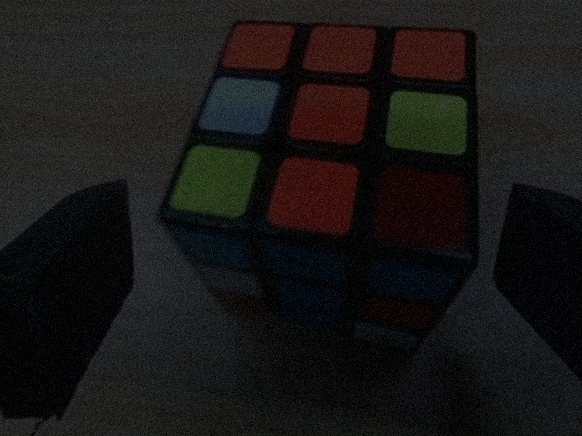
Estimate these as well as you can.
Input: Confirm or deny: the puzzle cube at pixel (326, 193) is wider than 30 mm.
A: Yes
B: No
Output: A: Yes
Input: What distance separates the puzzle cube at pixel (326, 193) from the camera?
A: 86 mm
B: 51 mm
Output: A: 86 mm
